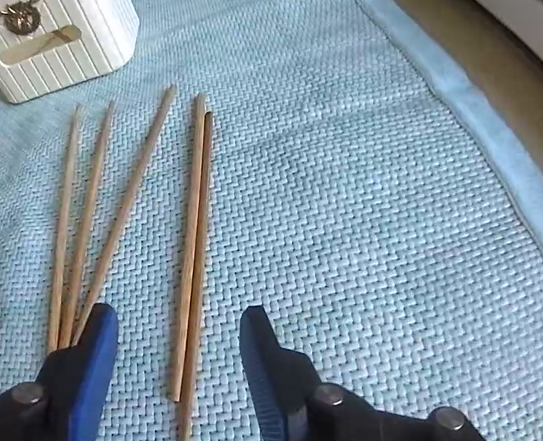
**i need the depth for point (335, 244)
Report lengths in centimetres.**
23.5 centimetres

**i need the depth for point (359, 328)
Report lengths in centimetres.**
20.3 centimetres

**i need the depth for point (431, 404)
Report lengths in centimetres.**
17.5 centimetres

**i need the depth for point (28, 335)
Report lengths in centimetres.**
21.8 centimetres

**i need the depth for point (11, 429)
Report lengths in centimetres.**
5.8 centimetres

